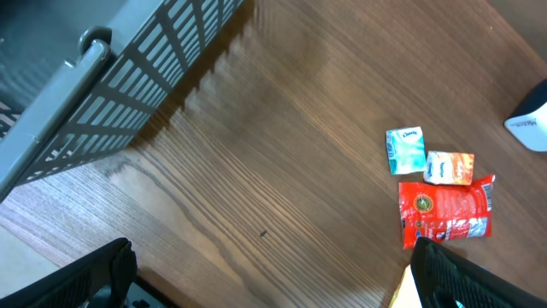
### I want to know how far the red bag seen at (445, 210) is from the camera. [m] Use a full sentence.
Looking through the camera, the red bag seen at (445, 210) is about 0.45m away.

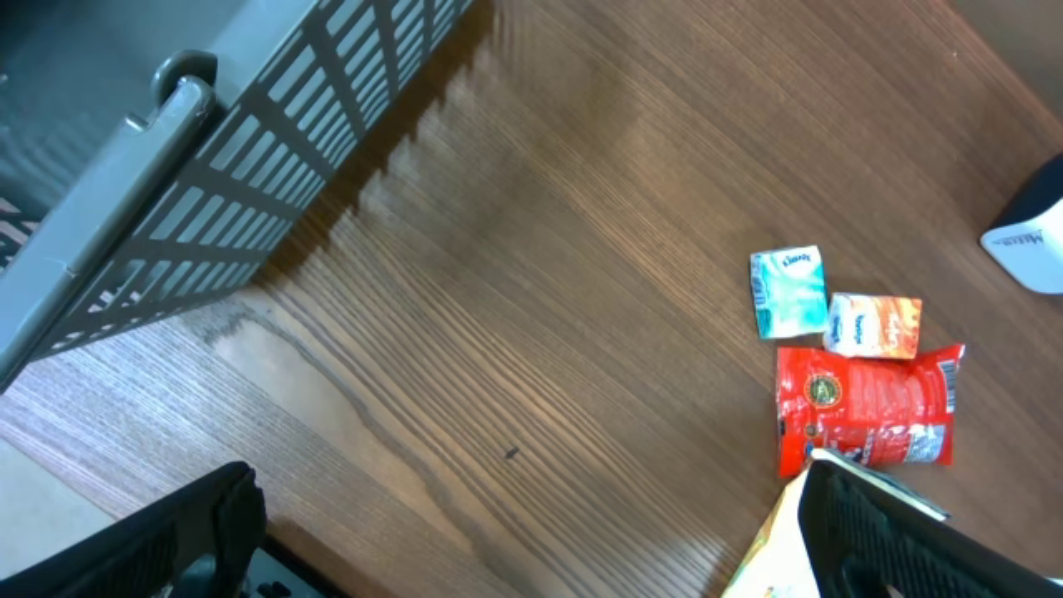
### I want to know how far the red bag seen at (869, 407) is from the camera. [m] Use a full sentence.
Looking through the camera, the red bag seen at (869, 407) is about 0.45m away.

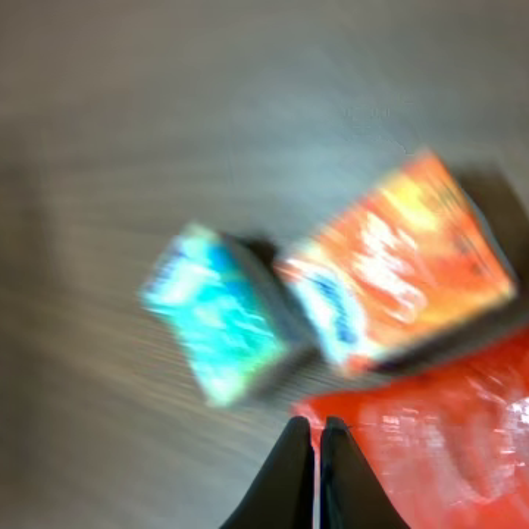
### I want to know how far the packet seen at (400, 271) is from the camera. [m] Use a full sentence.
Looking through the camera, the packet seen at (400, 271) is about 0.16m away.

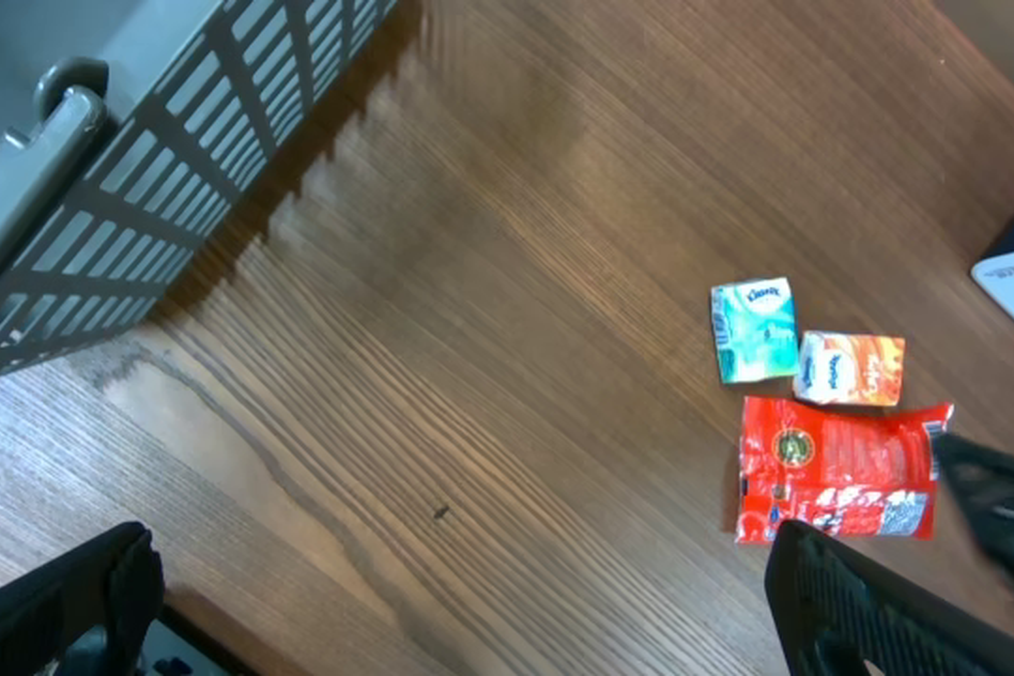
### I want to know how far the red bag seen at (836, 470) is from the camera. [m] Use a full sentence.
Looking through the camera, the red bag seen at (836, 470) is about 0.45m away.

